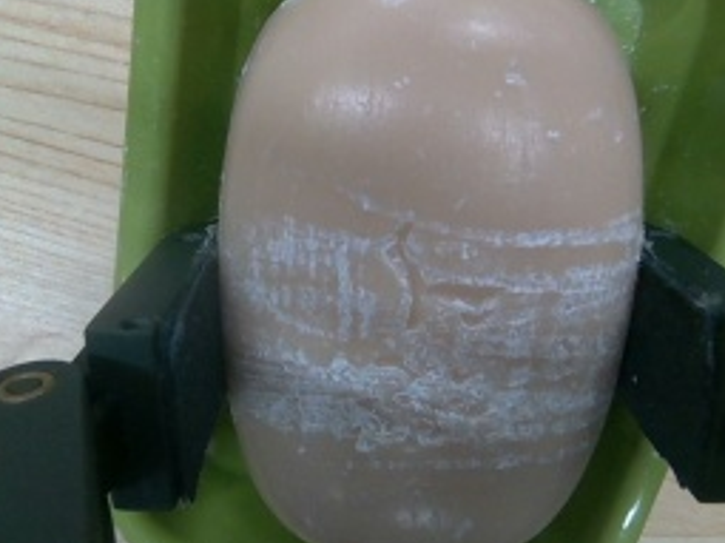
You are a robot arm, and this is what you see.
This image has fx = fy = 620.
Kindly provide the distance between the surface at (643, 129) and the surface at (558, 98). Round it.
About 5cm
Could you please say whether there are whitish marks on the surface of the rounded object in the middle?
Yes, there are whitish marks across its surface.
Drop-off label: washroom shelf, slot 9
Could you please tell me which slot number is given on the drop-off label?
Slot 9
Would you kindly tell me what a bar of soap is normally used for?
It is normally used with water for washing hands or the body.
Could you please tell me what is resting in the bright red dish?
The dish is actually green, and a beige, oval bar that looks like soap is resting in it.
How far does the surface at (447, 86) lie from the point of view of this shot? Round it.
About 7cm
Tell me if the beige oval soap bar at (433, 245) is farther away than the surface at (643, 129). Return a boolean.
False
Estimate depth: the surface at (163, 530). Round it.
About 11cm
